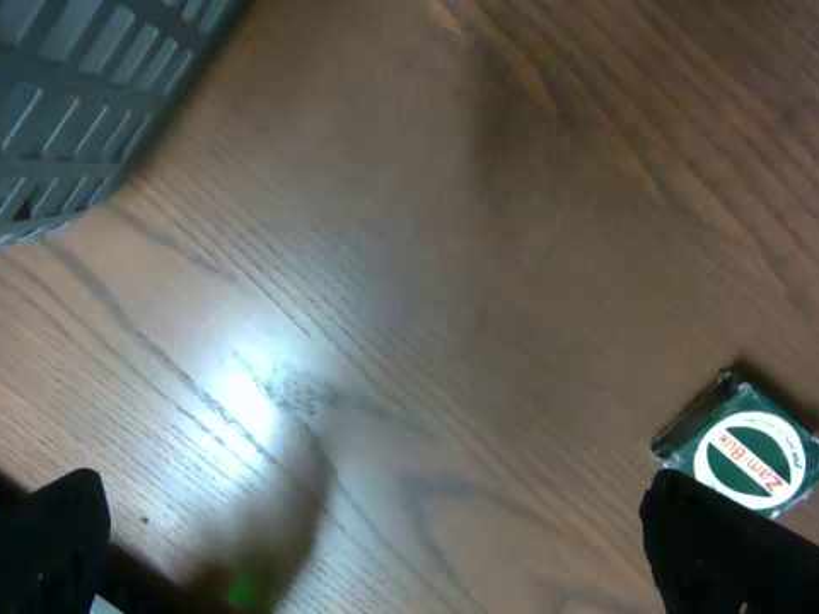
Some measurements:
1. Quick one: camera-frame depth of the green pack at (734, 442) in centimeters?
Estimated at 29.0 centimeters.
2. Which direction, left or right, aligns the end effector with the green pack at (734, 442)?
Right, judging by the image.
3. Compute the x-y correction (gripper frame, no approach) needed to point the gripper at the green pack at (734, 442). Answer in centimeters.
It's 19.4 centimeters to the right and 11.9 centimeters down.
